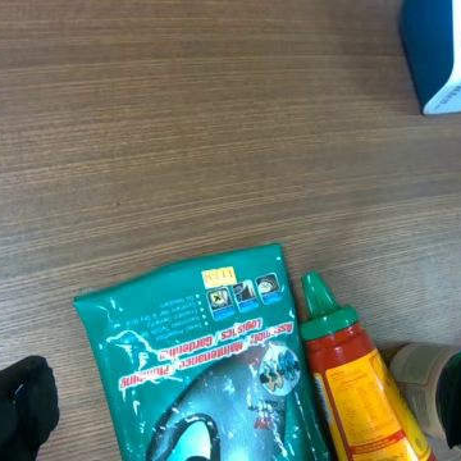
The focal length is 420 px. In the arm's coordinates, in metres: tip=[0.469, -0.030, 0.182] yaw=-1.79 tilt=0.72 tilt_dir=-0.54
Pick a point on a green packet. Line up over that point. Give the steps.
Green packet: pixel (192, 328)
Going straight down, the gripper lands at: (178, 342)
Gap right in the image ≈ 0.008 m
Gap up in the image ≈ 0.009 m
Image right, in the arm's axes = (cos(yaw), sin(yaw)) = (cos(-1.79), sin(-1.79)) = (-0.217, -0.976)
Image up, in the arm's axes = (-sin(yaw), cos(yaw)) = (0.976, -0.217)
Move = gap right * image right + gap up * image up = 0.008 * (-0.217, -0.976) + 0.009 * (0.976, -0.217) = (0.007, -0.010) m
Goal = tip + move = (0.469, -0.030) + (0.007, -0.010) = (0.476, -0.040) m
Length of the move = sqrt(0.007^2 + (-0.010)^2) = 0.012 m
Already lined up (within 0.02 m)? 0.012 < 0.02, so yes
